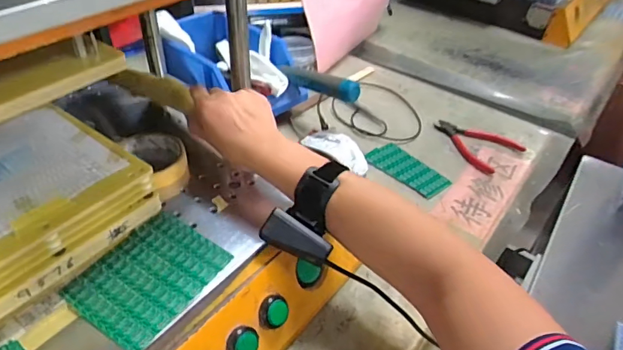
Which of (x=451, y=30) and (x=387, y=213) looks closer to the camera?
(x=387, y=213)

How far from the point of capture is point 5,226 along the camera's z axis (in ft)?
1.166

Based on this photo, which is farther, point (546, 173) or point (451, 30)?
point (451, 30)

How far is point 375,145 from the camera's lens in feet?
2.411

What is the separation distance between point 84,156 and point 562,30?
1.072m

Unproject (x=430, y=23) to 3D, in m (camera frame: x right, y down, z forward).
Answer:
(0.304, -0.387, 1.158)

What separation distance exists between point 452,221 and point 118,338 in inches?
17.15

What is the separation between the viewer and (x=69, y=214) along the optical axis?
0.376 metres

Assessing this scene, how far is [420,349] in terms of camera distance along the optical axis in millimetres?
471

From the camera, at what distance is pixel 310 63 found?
2.847ft

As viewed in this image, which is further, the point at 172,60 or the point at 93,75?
the point at 172,60

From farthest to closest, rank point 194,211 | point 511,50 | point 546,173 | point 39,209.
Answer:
point 511,50 → point 546,173 → point 194,211 → point 39,209

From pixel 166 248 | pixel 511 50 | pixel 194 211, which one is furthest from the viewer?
pixel 511 50

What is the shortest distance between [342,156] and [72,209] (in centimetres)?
37.5

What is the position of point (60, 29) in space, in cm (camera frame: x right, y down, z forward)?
(-15.7, -9.1, 28.3)

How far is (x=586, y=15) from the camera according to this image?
1.114m

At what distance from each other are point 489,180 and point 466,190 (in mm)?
41

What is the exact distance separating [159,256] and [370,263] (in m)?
0.204

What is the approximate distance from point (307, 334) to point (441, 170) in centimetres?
35.1

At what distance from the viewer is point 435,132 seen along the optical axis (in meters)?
0.770

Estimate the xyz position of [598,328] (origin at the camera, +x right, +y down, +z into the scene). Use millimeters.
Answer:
(419, 224, 662)

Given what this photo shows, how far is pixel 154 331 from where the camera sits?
1.275ft

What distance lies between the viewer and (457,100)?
853 millimetres
